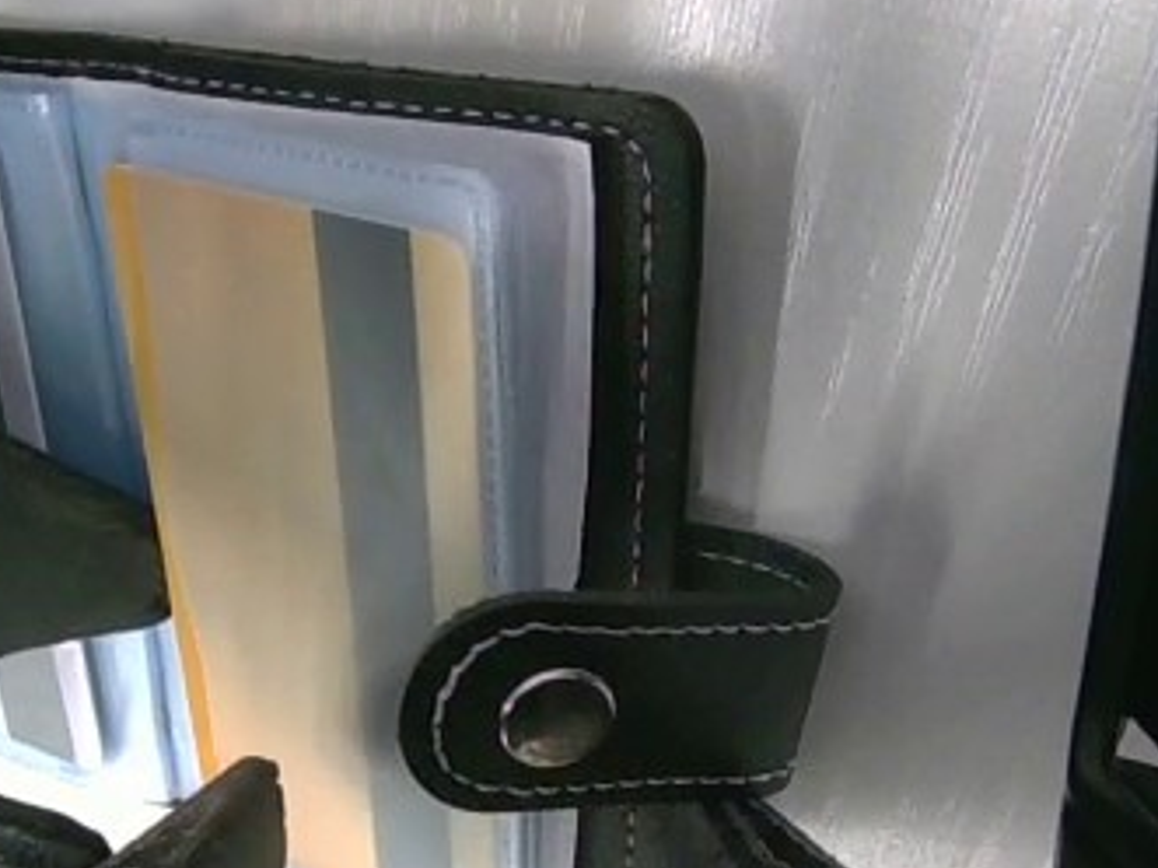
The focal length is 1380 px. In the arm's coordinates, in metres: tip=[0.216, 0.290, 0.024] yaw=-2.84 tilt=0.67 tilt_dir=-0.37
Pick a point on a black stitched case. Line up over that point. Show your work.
Black stitched case: pixel (620, 691)
Where the gripper would land: (472, 785)
Gap right in the image: about 0.024 m
Gap up in the image: about 0.028 m
Image right, in the arm's axes = (cos(yaw), sin(yaw)) = (cos(-2.84), sin(-2.84)) = (-0.955, -0.297)
Image up, in the arm's axes = (-sin(yaw), cos(yaw)) = (0.297, -0.955)
Move = gap right * image right + gap up * image up = 0.024 * (-0.955, -0.297) + 0.028 * (0.297, -0.955) = (-0.015, -0.034) m
New position = tip + move = (0.216, 0.290) + (-0.015, -0.034) = (0.201, 0.256) m
Distance to move = sqrt((-0.015)^2 + (-0.034)^2) = 0.037 m
Lined up before the move (within 0.02 m)? 0.037 >= 0.02, so no
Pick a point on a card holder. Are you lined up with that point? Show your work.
Card holder: pixel (404, 288)
Where the gripper would land: (472, 785)
Gap right in the image: about -0.003 m
Gap up in the image: about 0.055 m
Image right, in the arm's axes = (cos(yaw), sin(yaw)) = (cos(-2.84), sin(-2.84)) = (-0.955, -0.297)
Image up, in the arm's axes = (-sin(yaw), cos(yaw)) = (0.297, -0.955)
Move = gap right * image right + gap up * image up = -0.003 * (-0.955, -0.297) + 0.055 * (0.297, -0.955) = (0.019, -0.052) m
New position = tip + move = (0.216, 0.290) + (0.019, -0.052) = (0.235, 0.238) m
Distance to move = sqrt(0.019^2 + (-0.052)^2) = 0.055 m
Lined up (within 0.02 m)? 0.055 >= 0.02, so no
